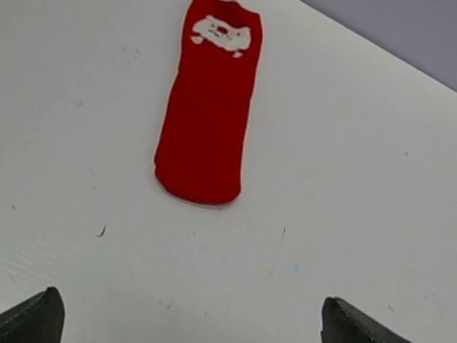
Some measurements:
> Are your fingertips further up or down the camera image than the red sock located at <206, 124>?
down
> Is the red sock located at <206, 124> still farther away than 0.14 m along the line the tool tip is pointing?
yes
